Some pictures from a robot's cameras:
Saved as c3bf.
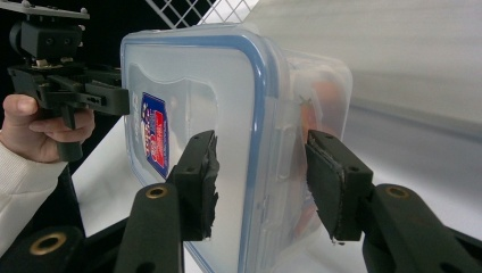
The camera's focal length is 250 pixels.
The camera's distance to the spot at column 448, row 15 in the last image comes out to 20 centimeters.
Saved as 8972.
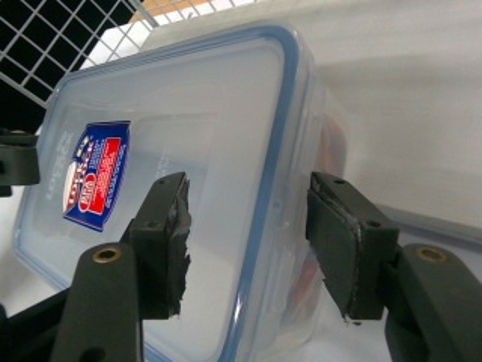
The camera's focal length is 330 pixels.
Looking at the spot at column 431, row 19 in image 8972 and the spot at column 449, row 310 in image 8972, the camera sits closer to the spot at column 449, row 310 in image 8972.
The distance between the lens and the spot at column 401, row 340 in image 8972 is 7 centimeters.
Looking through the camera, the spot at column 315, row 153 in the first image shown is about 9 centimeters away.
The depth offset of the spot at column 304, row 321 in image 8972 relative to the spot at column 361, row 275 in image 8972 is 7 centimeters.
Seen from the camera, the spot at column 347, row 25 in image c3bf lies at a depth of 25 centimeters.
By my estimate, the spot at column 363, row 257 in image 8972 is 7 centimeters from the camera.
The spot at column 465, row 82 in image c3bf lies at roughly 16 centimeters from the camera.
